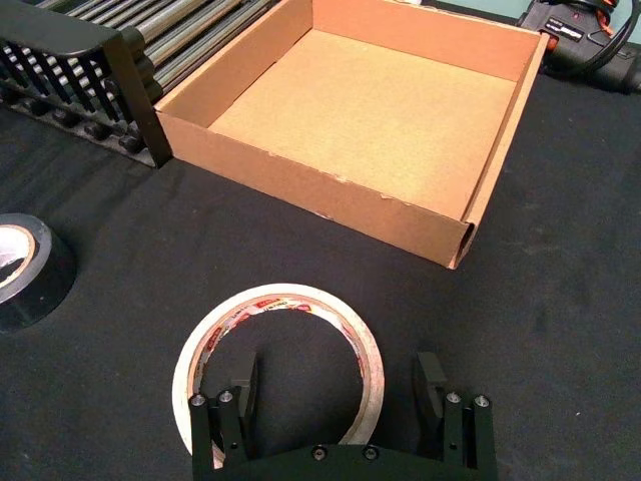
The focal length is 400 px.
need distance the spot at (350, 461) to the brown box at pixel (331, 195)
[a] 193 millimeters
[b] 137 millimeters
Answer:
b
What's the depth to the white tape at pixel (278, 369)?
[a] 185 millimeters
[b] 378 millimeters
Answer:
a
Pick the farther one: the spot at (228, 34) or the brown box at pixel (331, 195).
[a] the spot at (228, 34)
[b] the brown box at pixel (331, 195)
Answer:
a
